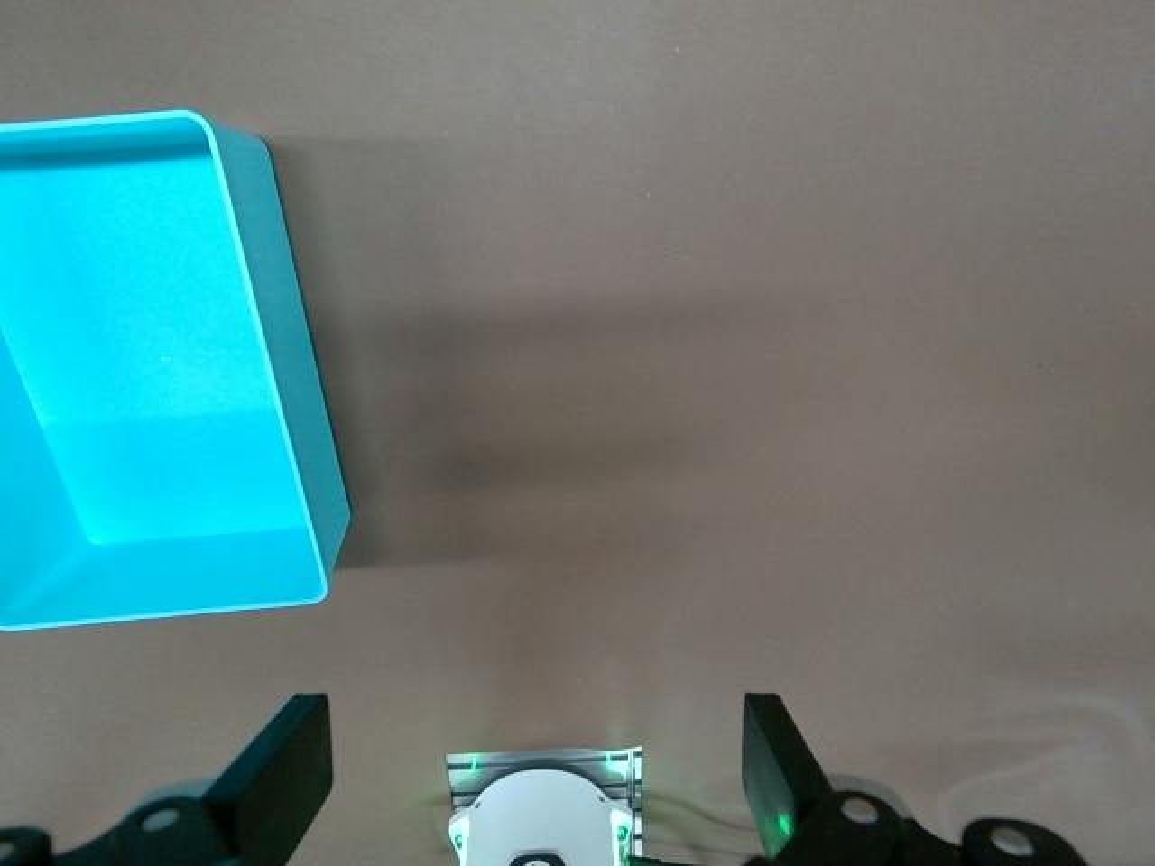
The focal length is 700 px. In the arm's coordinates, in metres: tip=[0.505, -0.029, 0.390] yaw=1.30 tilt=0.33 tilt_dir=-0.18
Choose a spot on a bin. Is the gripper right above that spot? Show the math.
Bin: at (291, 390)
Spot straight below the gripper: (550, 312)
Gap right in the image ≈ -0.169 m
Gap up in the image ≈ -0.025 m
Image right, in the arm's axes = (cos(yaw), sin(yaw)) = (cos(1.30), sin(1.30)) = (0.267, 0.964)
Image up, in the arm's axes = (-sin(yaw), cos(yaw)) = (-0.964, 0.267)
Move = gap right × image right + gap up × image up = -0.169 × (0.267, 0.964) + (-0.025) × (-0.964, 0.267) = (-0.021, -0.170) m
New position = tip + move = (0.505, -0.029) + (-0.021, -0.170) = (0.484, -0.199) m
Length of the move = √((-0.021)² + (-0.170)²) = 0.171 m
Lined up (within 0.02 m)? 0.171 ≥ 0.02, so no
